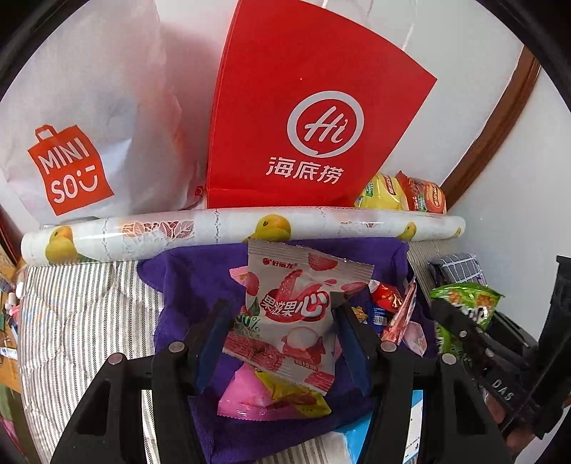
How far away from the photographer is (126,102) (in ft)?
0.338

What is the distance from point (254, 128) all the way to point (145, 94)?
109mm

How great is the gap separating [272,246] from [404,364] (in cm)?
8.5

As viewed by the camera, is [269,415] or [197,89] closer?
[269,415]

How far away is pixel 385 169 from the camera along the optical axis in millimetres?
446

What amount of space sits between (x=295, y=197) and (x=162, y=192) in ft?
0.547

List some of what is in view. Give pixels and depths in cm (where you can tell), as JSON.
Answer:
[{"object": "printed roll", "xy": [231, 228], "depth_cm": 21.9}, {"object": "purple cloth", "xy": [192, 282], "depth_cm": 21.2}, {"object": "pink-and-white strawberry snack packet", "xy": [296, 314], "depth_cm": 10.6}, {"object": "red paper bag", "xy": [307, 118], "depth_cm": 18.6}, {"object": "white Miniso bag", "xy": [81, 118]}]

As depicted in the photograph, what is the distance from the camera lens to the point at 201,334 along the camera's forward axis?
0.084m

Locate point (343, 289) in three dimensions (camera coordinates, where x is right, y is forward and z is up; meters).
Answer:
(0.030, 0.103, -0.020)

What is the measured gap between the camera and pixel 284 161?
23.2cm

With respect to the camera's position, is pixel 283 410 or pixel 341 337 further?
pixel 283 410

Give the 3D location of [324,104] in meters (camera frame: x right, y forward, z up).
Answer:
(0.041, 0.174, 0.137)

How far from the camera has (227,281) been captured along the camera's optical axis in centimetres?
22.8

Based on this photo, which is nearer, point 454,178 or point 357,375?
point 357,375

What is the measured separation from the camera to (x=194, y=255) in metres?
0.211

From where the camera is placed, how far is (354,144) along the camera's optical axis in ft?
0.733

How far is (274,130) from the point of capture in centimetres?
19.4

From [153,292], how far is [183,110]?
24.2 centimetres
